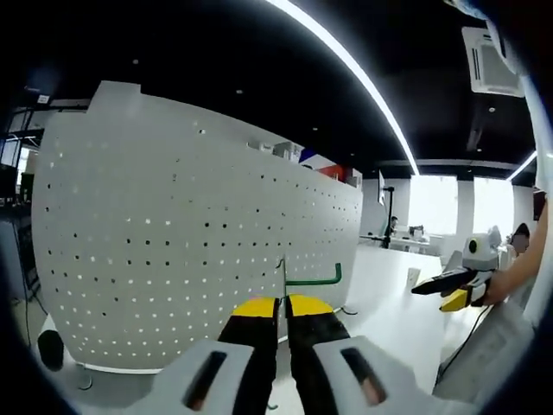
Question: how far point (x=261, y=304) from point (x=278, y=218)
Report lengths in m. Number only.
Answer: 0.211

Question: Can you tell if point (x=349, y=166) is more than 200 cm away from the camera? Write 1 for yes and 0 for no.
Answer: 1

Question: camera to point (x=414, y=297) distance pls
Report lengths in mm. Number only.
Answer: 523

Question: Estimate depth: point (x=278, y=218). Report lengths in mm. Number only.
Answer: 300

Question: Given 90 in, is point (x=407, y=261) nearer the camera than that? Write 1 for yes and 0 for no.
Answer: 1

